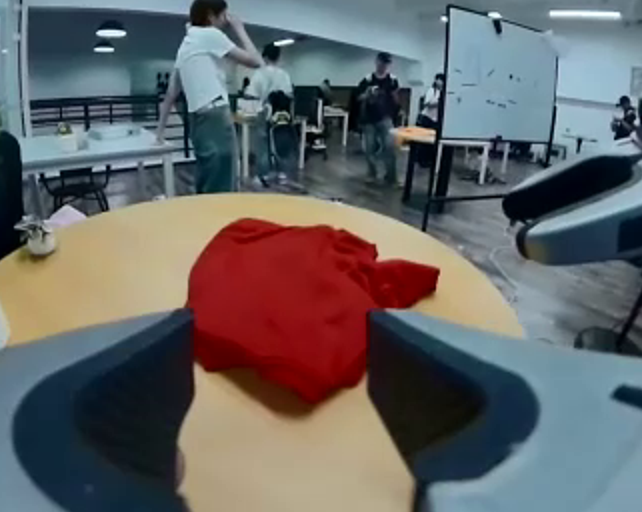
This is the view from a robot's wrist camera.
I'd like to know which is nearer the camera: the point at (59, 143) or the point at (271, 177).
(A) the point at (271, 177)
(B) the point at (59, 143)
(B) the point at (59, 143)
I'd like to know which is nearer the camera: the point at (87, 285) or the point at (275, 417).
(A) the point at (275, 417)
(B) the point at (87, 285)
(A) the point at (275, 417)
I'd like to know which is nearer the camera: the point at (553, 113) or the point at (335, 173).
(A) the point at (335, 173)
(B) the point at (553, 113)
(B) the point at (553, 113)
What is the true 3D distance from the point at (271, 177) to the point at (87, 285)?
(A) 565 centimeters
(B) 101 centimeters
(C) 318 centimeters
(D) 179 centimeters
(C) 318 centimeters
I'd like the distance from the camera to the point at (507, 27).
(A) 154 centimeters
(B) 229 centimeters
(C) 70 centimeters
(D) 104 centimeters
(A) 154 centimeters
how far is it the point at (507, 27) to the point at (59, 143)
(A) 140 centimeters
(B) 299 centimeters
(B) 299 centimeters
